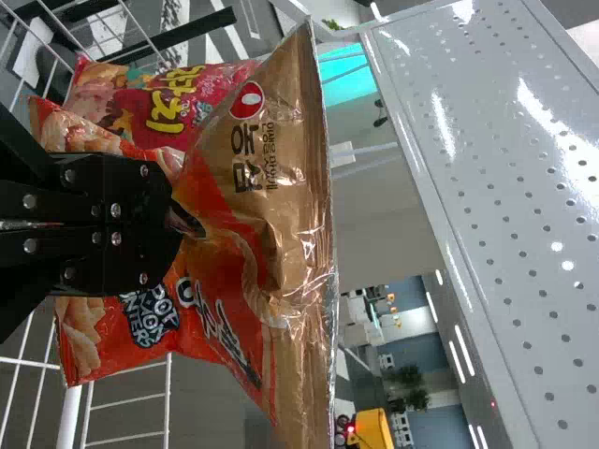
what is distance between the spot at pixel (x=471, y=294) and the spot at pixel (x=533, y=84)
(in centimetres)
22.2

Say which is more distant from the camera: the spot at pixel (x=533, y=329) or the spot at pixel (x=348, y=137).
spot at pixel (x=348, y=137)

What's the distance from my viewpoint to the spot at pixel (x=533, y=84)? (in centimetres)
35.0

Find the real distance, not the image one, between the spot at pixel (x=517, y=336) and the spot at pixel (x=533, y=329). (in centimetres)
1.2

